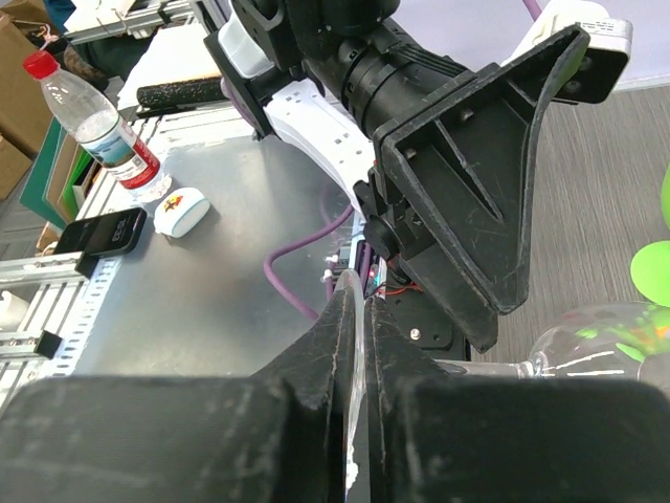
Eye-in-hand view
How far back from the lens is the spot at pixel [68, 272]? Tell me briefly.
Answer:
64.2 cm or so.
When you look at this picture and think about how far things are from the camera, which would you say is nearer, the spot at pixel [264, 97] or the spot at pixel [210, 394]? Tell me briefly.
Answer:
The spot at pixel [210, 394] is nearer.
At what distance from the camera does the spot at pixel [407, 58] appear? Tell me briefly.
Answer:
23.8 cm from the camera.
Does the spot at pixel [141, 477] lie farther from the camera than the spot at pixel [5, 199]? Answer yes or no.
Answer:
no
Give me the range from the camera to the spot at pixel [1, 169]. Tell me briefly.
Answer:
243.0 cm from the camera.
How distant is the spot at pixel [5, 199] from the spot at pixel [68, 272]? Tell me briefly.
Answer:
The distance is about 229.4 cm.
